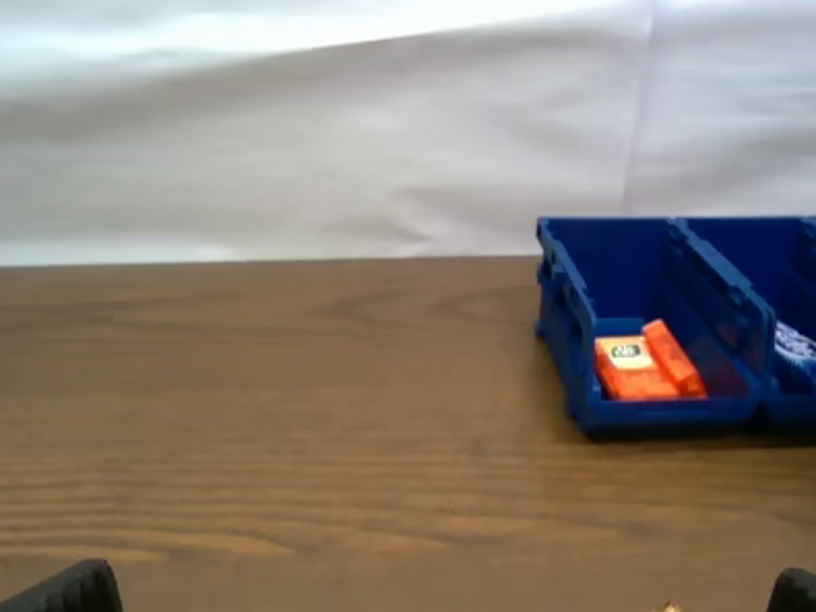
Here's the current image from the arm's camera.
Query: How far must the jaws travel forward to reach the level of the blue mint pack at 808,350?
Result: 0.319 metres
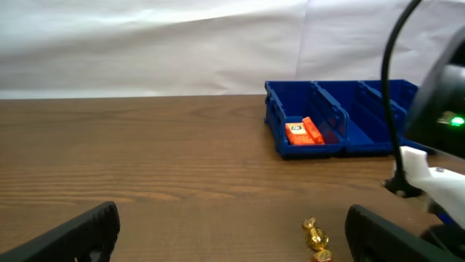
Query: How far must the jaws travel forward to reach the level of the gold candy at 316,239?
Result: 0.113 metres
